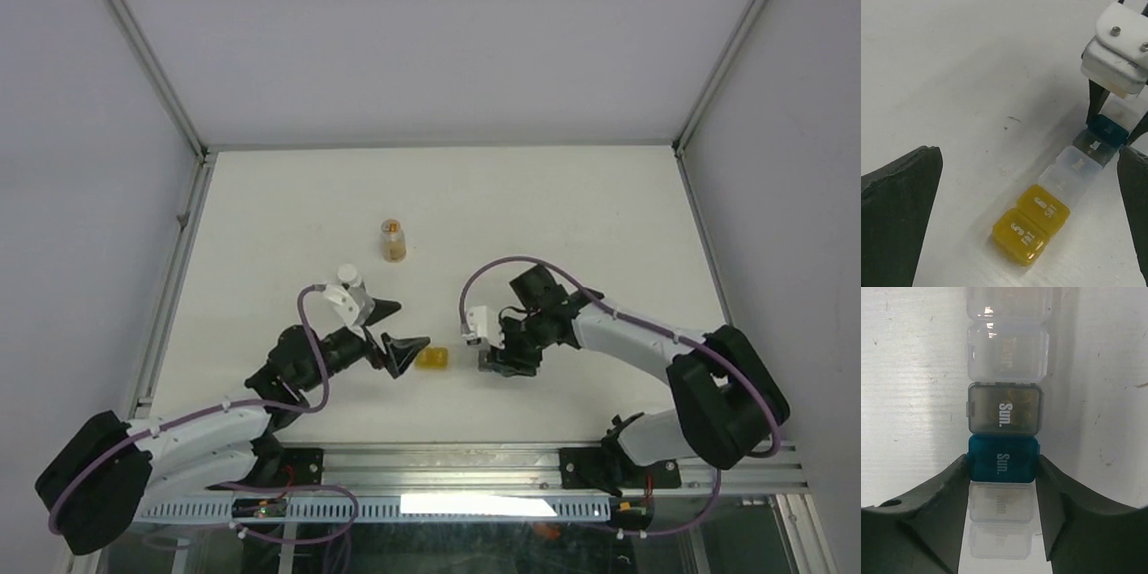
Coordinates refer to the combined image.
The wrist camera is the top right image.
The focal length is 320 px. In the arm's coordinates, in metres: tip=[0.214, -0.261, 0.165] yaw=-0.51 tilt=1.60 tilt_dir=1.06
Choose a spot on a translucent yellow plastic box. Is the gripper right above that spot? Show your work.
Translucent yellow plastic box: at (1030, 222)
Where the gripper would land: (1000, 246)
Error right in the image ≈ 0.023 m
Error up in the image ≈ 0.019 m
Image right, in the arm's axes = (cos(yaw), sin(yaw)) = (cos(-0.51), sin(-0.51)) = (0.873, -0.488)
Image up, in the arm's axes = (-sin(yaw), cos(yaw)) = (0.488, 0.873)
Move = error right × image right + error up × image up = 0.023 × (0.873, -0.488) + 0.019 × (0.488, 0.873) = (0.029, 0.005) m
New position = tip + move = (0.214, -0.261) + (0.029, 0.005) = (0.243, -0.256) m
Length of the move = √(0.029² + 0.005²) = 0.029 m
Lined up (within 0.02 m)? 0.029 ≥ 0.02, so no
